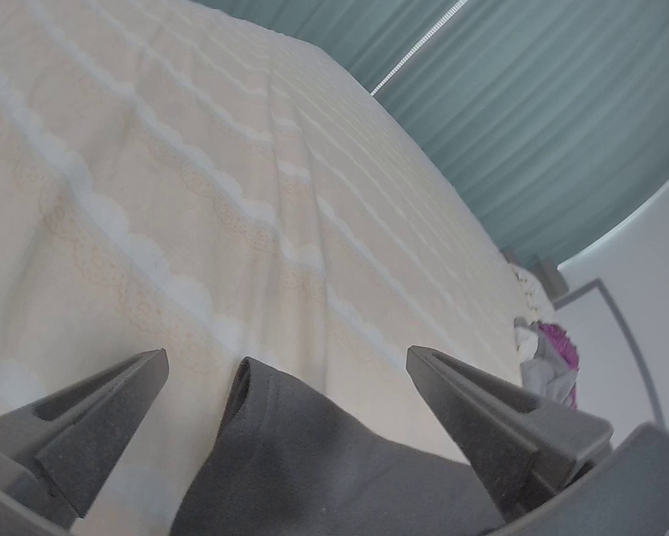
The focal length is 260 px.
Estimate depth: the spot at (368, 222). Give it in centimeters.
29 centimeters
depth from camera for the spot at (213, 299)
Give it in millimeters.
121 millimeters
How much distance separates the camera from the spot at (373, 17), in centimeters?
99 centimeters
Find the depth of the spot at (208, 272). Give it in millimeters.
125 millimeters
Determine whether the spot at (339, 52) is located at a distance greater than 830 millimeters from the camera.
yes
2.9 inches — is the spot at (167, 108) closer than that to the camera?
no
